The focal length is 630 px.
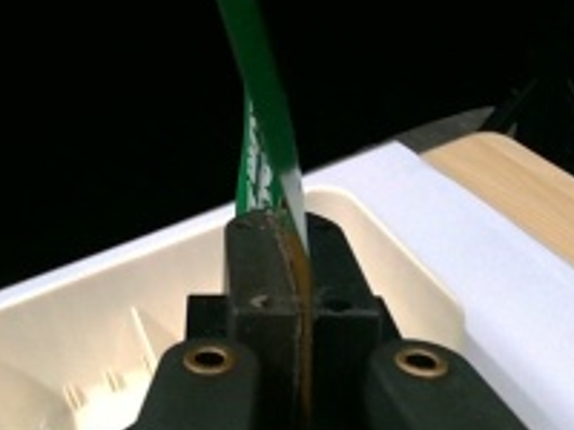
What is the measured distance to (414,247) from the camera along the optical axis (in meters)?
0.48

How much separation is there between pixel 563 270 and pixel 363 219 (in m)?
0.17

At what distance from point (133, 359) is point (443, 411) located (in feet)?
1.13

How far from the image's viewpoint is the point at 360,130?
1314 mm

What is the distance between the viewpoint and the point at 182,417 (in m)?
0.06

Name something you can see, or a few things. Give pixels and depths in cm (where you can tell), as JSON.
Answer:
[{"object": "tray", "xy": [38, 362], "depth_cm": 35.2}, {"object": "packet", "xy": [259, 141]}]

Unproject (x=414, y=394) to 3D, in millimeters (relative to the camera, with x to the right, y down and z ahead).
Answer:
(13, 18, 66)

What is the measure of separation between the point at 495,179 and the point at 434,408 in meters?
0.54

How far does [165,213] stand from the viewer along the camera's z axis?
3.834ft

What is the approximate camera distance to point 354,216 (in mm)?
374

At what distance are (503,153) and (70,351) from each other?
0.43 meters

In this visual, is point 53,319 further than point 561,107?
No

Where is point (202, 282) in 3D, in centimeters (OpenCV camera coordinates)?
(-5.3, 4.1, 37.8)

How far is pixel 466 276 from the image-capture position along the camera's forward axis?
448 millimetres

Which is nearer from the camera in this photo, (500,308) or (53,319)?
(53,319)

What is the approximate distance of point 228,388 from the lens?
0.213 ft

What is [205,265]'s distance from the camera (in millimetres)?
372
